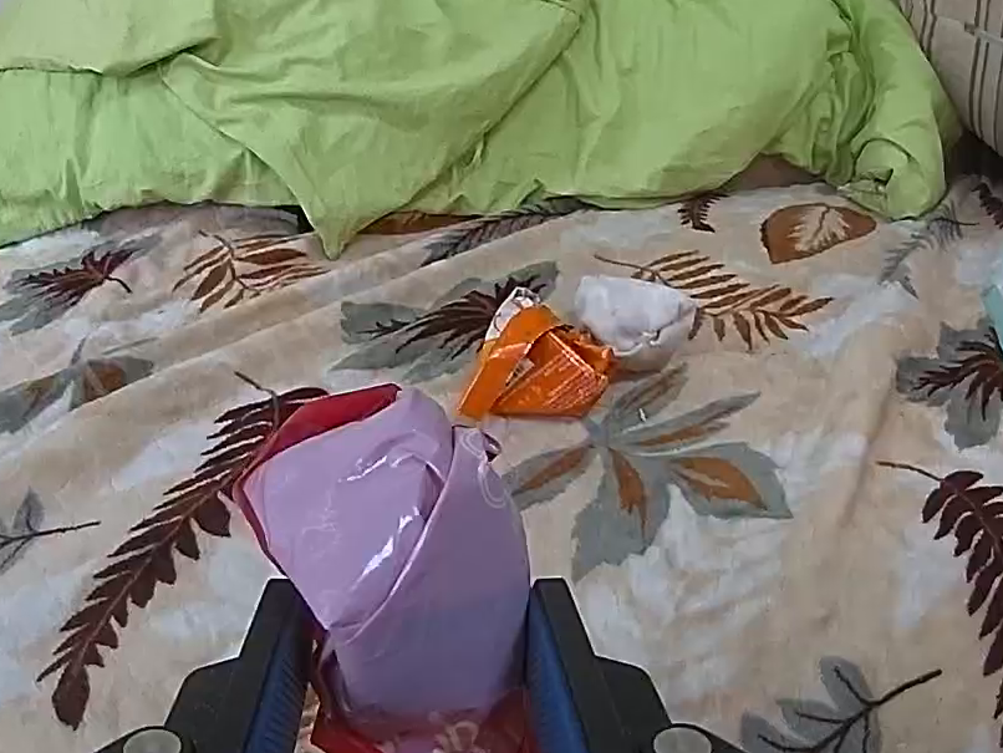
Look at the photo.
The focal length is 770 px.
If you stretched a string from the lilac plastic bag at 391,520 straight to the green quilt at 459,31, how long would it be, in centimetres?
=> 64.2 cm
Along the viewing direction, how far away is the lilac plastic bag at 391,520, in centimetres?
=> 10.2 cm
